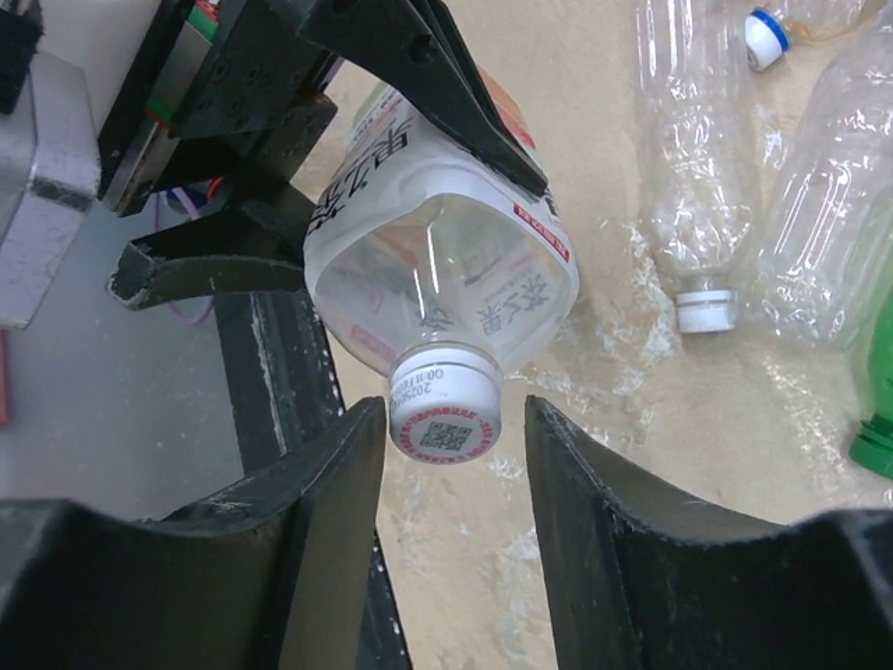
Query: Is the green bottle too far for the gripper's fingertips, given they can travel 59 cm at most? (Y/N)
Result: N.
Query: With respect to the green bottle at pixel 872,447, what is the relative position of the white bottle cap at pixel 768,41 along the camera's left/right, up/down and forward/back axes?
Result: Left by 2.7 cm, up by 22.3 cm, forward by 4.3 cm.
